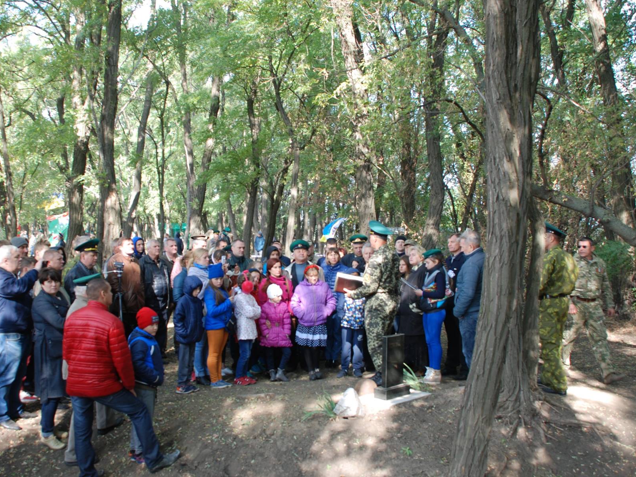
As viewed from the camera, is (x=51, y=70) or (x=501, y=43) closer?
(x=501, y=43)

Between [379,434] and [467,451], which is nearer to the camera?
[467,451]

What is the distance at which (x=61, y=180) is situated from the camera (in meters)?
29.3

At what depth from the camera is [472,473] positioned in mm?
4311

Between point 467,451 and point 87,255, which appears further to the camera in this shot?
point 87,255

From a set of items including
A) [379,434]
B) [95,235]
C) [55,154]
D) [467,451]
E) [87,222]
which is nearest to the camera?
[467,451]

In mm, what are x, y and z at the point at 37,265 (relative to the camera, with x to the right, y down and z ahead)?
(-3666, 353, 6656)

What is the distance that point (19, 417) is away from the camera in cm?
600

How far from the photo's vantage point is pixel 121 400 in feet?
15.4

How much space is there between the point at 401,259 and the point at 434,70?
13.2 ft

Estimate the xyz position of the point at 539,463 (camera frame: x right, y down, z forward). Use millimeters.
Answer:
(2098, 2142, 5018)

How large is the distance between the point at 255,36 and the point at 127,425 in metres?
12.5

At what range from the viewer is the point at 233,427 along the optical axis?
5587 mm

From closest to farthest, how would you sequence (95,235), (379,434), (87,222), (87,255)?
(379,434) < (87,255) < (95,235) < (87,222)

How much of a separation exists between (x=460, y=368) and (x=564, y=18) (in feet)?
36.9

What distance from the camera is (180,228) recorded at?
34.7 m

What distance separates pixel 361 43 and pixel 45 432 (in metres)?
9.92

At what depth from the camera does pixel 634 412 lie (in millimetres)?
5975

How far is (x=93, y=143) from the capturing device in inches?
938

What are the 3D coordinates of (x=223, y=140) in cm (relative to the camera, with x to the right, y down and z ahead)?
(-379, -392, 2067)

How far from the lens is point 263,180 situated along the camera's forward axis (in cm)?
2461

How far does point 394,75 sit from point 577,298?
16.4 feet

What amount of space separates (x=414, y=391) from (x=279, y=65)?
41.3 ft
